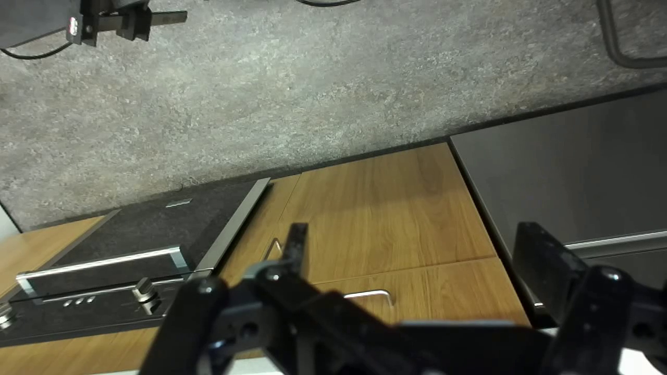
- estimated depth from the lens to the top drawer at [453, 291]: 56.2 centimetres.
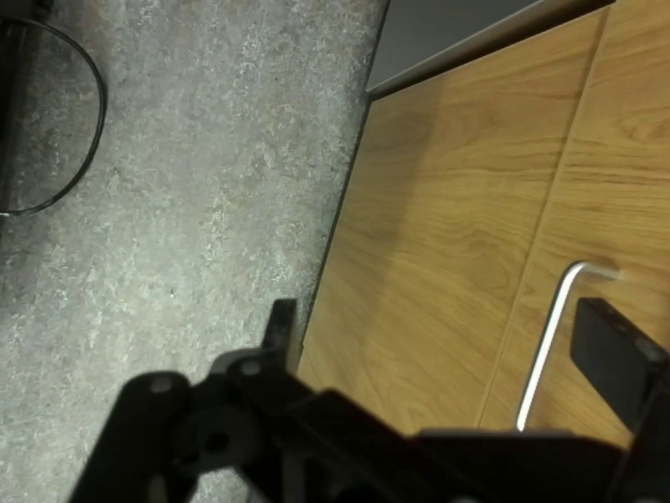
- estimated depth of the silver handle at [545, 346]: 29.4 centimetres.
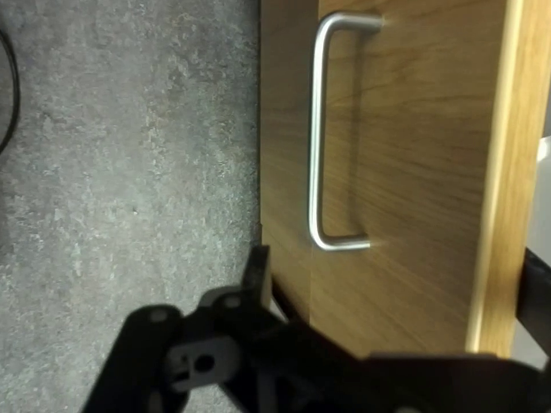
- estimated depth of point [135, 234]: 95.0 centimetres.
